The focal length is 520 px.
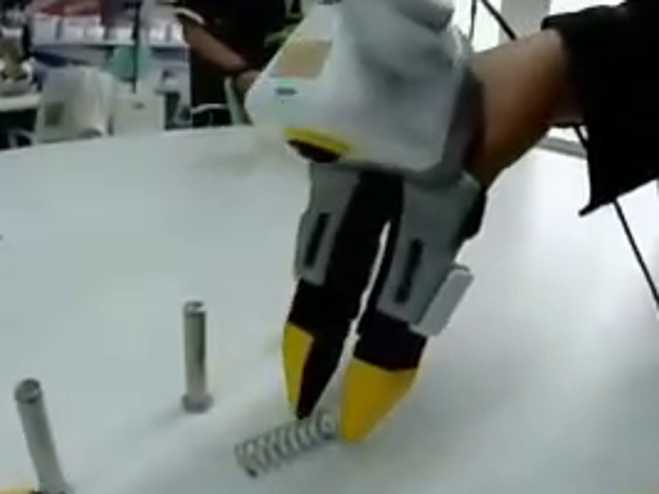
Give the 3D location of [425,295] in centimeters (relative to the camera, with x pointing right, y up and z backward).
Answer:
(3.9, -1.9, -20.9)

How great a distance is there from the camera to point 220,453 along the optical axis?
0.231m

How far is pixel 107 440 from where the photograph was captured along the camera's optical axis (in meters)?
0.226

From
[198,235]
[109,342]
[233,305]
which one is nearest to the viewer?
[109,342]

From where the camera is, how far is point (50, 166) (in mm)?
834

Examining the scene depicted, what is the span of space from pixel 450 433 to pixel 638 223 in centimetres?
73.7

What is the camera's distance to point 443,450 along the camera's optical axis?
24.7cm

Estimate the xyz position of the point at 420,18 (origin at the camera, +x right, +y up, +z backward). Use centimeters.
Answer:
(3.0, 7.6, -16.0)

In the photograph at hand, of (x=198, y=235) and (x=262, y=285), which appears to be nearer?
(x=262, y=285)

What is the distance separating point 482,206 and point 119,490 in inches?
7.79

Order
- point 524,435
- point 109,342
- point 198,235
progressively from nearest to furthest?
1. point 524,435
2. point 109,342
3. point 198,235

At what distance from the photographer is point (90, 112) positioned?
2773 mm

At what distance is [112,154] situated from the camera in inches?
38.40

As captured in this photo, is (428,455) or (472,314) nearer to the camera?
(428,455)

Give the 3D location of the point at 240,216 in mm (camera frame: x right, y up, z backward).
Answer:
(-106, 37, -616)

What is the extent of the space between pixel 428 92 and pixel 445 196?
4.7 cm

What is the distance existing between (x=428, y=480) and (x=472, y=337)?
0.162 m

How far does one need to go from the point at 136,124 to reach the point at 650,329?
335.5cm

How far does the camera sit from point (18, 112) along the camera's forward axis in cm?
279.3

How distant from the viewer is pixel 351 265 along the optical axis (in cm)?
24.3

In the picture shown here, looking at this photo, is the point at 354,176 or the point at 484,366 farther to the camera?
the point at 484,366

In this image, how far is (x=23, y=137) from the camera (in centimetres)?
281.9

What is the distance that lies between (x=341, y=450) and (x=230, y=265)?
0.254m
